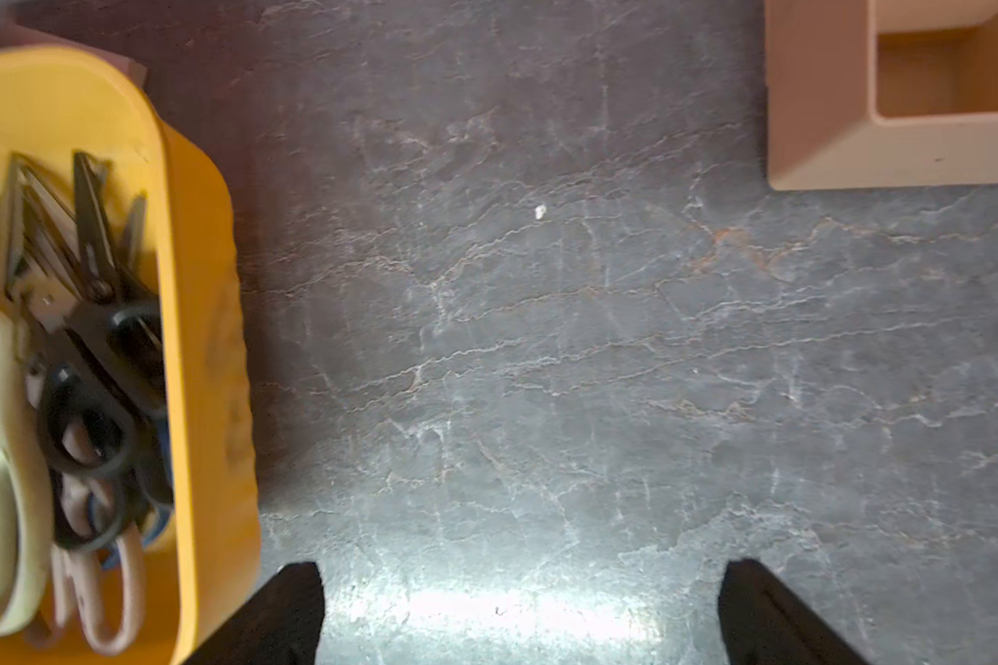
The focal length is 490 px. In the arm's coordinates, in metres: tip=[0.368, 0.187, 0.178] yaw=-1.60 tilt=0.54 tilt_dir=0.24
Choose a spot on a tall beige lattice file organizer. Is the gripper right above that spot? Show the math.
Tall beige lattice file organizer: at (993, 41)
Going straight down, the gripper lands at: (566, 437)
Offset right in the picture ≈ 0.179 m
Offset up in the picture ≈ 0.165 m
Picture right, in the arm's axes = (cos(yaw), sin(yaw)) = (cos(-1.60), sin(-1.60)) = (-0.029, -1.000)
Picture up, in the arm's axes = (-sin(yaw), cos(yaw)) = (1.000, -0.029)
Move = offset right * picture right + offset up * picture up = 0.179 * (-0.029, -1.000) + 0.165 * (1.000, -0.029) = (0.160, -0.184) m
New position = tip + move = (0.368, 0.187) + (0.160, -0.184) = (0.528, 0.003) m
Length of the move = sqrt(0.160^2 + (-0.184)^2) = 0.244 m
Lined up (within 0.02 m)? 0.244 >= 0.02, so no
